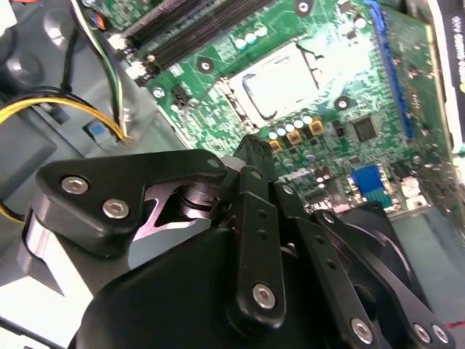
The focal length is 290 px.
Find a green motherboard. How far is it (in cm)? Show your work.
Position in the image: (325, 78)
Edges: (151, 91), (443, 112)
Apparent span = √((443 − 151)² + (112 − 91)²) = 293 px
Actual span ≈ 18.9 cm
Distance from the camera = focal length × actual span / apparent span = 290 × 18.9 / 293 = 18.7 cm
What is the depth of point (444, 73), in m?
0.131
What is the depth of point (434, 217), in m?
0.215
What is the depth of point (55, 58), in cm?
22.5
